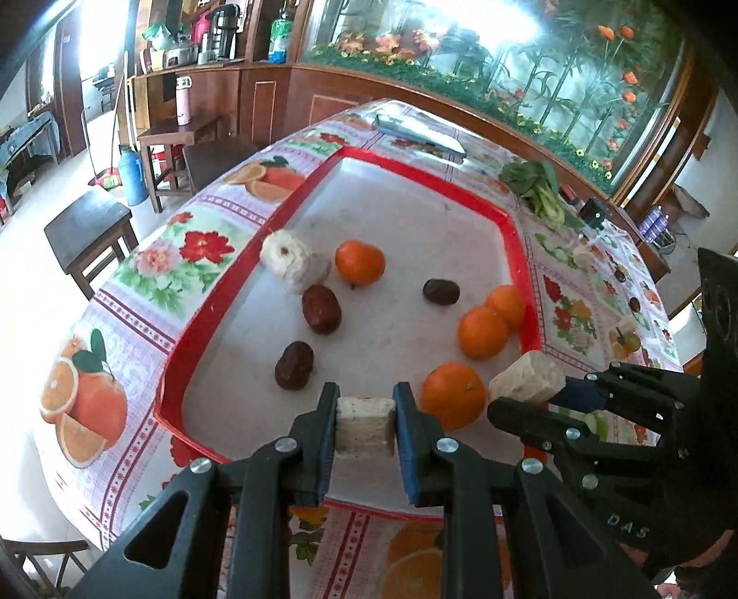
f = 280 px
**Pick the nearer of the spot at pixel (x=256, y=221) and the spot at pixel (x=179, y=424).**
the spot at pixel (x=179, y=424)

**The spot at pixel (x=526, y=343) or the spot at pixel (x=562, y=329): which one is farther away from the camera?**
the spot at pixel (x=562, y=329)

**Quick one: depth of the spot at pixel (x=444, y=277), in inches? Round it.**
9 inches

**I'd like the distance from the camera to the spot at pixel (x=474, y=111). Measure in inches. Round it.**
38 inches

**How far back from the lens is the spot at pixel (x=126, y=340), in inches? Round it.**
5 inches

**How far would I have to move to get from the spot at pixel (x=126, y=340) to the spot at pixel (x=526, y=343) in a straight line, in inches? Round it.**
11 inches

